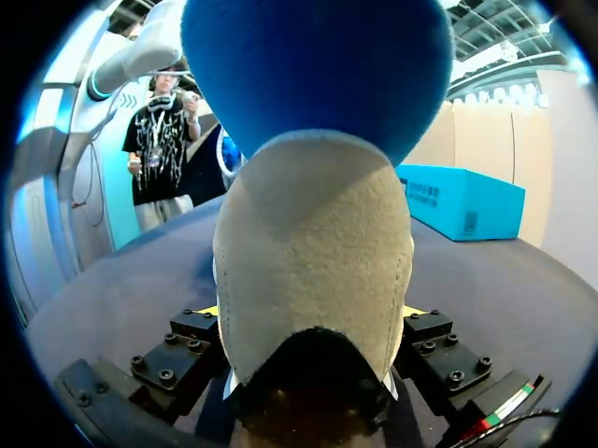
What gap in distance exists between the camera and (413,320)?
7.5 centimetres

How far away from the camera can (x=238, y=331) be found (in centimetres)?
5.4

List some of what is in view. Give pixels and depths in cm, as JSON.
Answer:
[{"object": "insole", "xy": [318, 65], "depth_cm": 3.8}]

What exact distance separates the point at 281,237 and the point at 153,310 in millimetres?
174

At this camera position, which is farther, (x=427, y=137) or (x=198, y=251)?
(x=427, y=137)

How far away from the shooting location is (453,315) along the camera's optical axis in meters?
0.135

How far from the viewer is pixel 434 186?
376 millimetres

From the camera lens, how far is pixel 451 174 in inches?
12.13

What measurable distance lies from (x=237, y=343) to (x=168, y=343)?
0.036m

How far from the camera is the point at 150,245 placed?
0.847 feet

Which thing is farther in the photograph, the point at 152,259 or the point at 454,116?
the point at 454,116

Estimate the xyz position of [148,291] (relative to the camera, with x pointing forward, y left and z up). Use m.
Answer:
(0.149, 0.177, -0.067)

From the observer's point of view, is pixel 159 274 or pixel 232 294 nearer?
pixel 232 294

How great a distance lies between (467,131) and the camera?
1.508m

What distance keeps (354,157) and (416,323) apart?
0.074 meters

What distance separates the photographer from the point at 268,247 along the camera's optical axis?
5.2cm

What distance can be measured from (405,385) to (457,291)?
136 mm

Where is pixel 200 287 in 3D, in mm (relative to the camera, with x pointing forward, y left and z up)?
(174, 116, -60)
